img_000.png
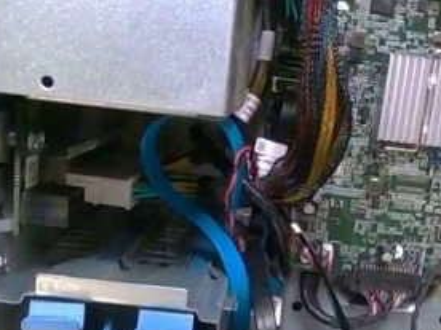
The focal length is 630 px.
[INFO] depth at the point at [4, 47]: 6.5 inches.
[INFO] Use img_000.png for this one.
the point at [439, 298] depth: 12.7 inches.
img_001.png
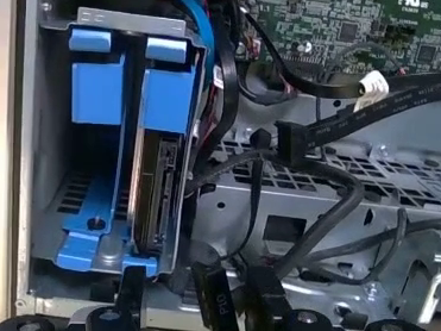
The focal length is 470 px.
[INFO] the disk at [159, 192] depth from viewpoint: 8.6 inches.
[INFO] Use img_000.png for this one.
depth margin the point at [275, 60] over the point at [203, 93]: 5.6 inches.
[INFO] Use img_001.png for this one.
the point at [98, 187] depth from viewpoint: 11.7 inches.
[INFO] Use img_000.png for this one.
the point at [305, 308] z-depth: 12.5 inches.
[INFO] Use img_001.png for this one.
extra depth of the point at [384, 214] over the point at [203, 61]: 3.9 inches.
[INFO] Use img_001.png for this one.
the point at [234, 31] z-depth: 9.8 inches.
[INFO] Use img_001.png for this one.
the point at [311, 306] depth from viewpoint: 10.2 inches.
